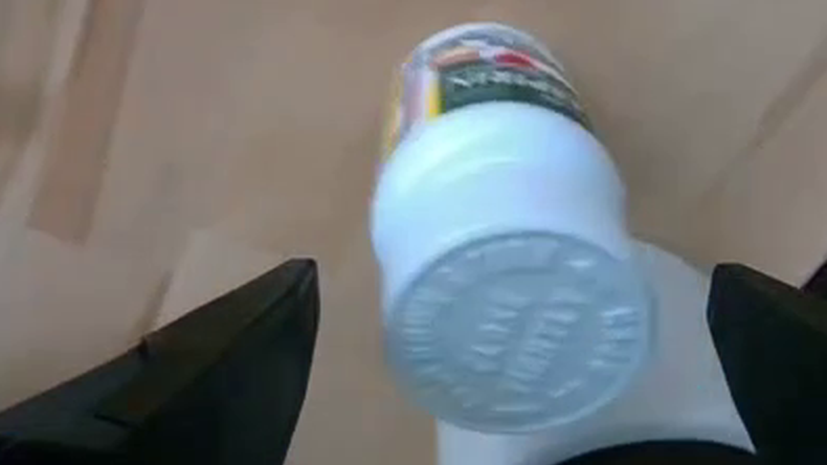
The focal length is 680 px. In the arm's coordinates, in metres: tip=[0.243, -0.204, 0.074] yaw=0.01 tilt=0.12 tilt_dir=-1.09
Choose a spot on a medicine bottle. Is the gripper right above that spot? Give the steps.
Medicine bottle: pixel (505, 223)
Where the gripper would land: (520, 254)
Gap right in the picture: about -0.002 m
Gap up in the picture: about 0.005 m
Picture right, in the arm's axes = (cos(yaw), sin(yaw)) = (cos(0.01), sin(0.01)) = (1.000, 0.010)
Picture up, in the arm's axes = (-sin(yaw), cos(yaw)) = (-0.010, 1.000)
Move = gap right * picture right + gap up * picture up = -0.002 * (1.000, 0.010) + 0.005 * (-0.010, 1.000) = (-0.002, 0.005) m
Goal = tip + move = (0.243, -0.204) + (-0.002, 0.005) = (0.241, -0.199) m
Distance to move = sqrt((-0.002)^2 + 0.005^2) = 0.005 m
Lined up (within 0.02 m)? 0.005 < 0.02, so yes
